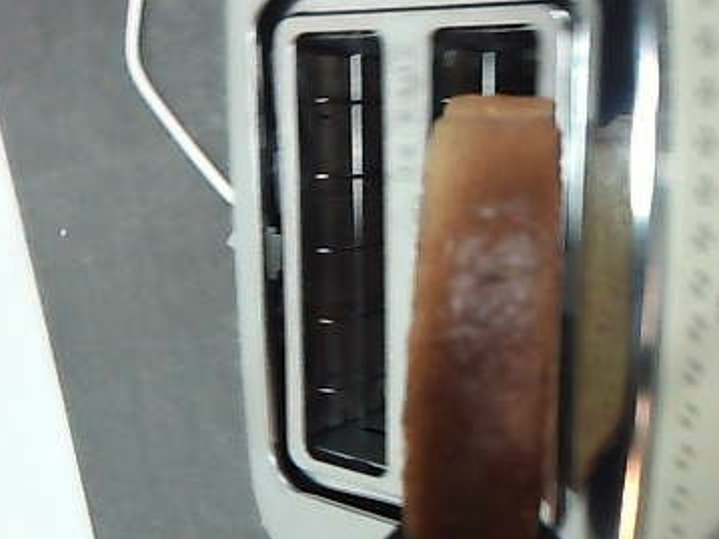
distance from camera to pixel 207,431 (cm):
64.5
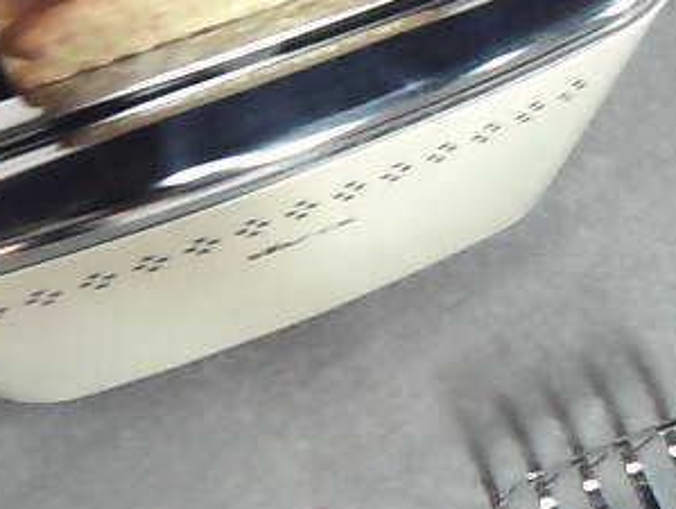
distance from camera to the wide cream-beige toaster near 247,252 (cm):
27.9
